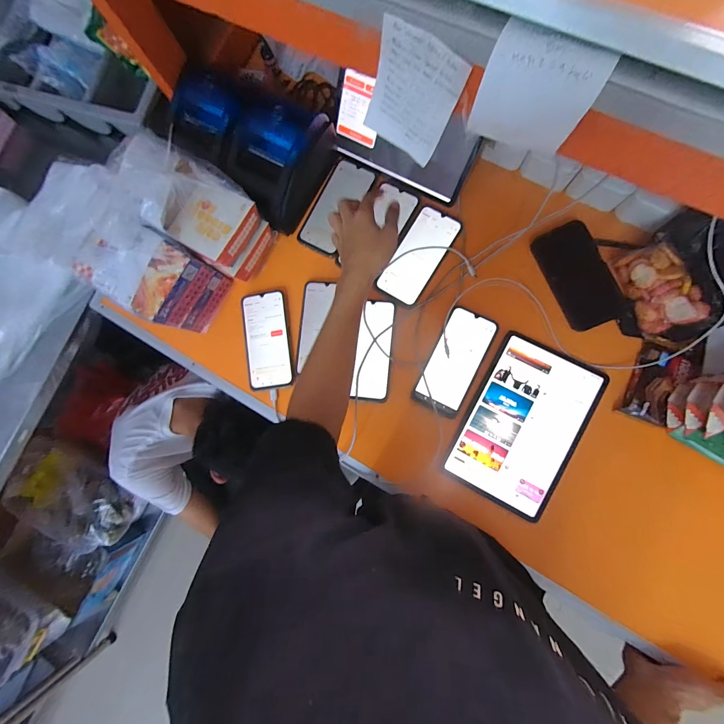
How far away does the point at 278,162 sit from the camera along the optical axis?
495mm

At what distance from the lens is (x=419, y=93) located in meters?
0.28

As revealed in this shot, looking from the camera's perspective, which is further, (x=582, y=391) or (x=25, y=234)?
(x=25, y=234)

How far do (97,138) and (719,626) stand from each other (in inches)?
70.48

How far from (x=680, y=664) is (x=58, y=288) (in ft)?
3.77

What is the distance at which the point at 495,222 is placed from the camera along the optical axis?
0.51 m

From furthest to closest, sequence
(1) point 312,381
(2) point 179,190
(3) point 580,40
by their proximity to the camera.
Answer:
1. (2) point 179,190
2. (1) point 312,381
3. (3) point 580,40

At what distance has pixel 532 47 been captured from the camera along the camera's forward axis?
0.21 meters

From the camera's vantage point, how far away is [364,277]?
1.337 feet

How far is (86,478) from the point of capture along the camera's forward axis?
103.4 centimetres

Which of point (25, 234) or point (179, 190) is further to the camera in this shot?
point (25, 234)

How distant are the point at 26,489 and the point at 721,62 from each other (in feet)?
6.03

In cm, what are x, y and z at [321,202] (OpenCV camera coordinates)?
(-7.1, -28.0, 55.3)

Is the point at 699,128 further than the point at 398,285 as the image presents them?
No

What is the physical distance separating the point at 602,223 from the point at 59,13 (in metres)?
1.00

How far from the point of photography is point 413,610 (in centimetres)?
19.1

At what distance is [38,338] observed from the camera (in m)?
0.62

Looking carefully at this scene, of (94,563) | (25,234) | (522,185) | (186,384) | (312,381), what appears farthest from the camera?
(94,563)

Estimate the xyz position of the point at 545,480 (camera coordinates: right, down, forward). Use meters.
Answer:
(0.277, 0.178, 0.473)

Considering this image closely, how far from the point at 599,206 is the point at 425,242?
279 mm

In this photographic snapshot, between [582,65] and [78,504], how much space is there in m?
1.48

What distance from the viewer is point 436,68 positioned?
25.5 centimetres

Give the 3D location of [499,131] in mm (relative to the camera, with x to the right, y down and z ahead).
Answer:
(115, -193, 263)
